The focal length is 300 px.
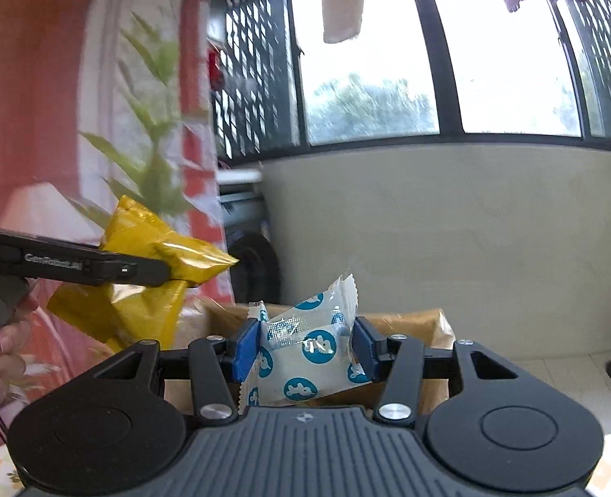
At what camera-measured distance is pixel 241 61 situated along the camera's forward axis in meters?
1.59

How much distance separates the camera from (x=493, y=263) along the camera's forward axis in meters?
1.12

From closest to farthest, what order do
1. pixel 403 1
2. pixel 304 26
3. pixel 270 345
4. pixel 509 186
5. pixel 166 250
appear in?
pixel 270 345
pixel 166 250
pixel 509 186
pixel 403 1
pixel 304 26

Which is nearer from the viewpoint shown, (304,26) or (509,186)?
(509,186)

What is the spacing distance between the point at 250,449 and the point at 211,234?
2.555 ft

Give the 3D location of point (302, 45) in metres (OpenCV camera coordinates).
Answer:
(-0.018, -1.090, 1.383)

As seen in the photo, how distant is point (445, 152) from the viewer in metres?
1.12

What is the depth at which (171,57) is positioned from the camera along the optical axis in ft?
2.01

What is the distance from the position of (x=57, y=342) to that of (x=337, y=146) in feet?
4.45

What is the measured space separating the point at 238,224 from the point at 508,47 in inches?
61.62

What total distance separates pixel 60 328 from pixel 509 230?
1484 mm

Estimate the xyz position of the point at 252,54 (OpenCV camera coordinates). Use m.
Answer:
(-0.320, -1.171, 1.551)

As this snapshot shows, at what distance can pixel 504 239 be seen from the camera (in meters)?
1.08

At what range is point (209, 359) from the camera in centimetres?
8.1

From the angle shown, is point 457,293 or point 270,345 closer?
point 270,345

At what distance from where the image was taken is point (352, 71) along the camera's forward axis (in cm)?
133.5

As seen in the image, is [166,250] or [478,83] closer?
[166,250]

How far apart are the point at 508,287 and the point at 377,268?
1.998 feet

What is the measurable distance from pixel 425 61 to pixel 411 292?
110.1 centimetres

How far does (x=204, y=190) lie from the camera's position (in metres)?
0.76

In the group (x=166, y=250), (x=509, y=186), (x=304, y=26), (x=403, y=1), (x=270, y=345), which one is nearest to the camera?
(x=270, y=345)

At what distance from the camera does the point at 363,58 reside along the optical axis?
129.5 centimetres

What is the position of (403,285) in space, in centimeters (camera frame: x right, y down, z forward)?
(43.6, 16.4, 130.1)
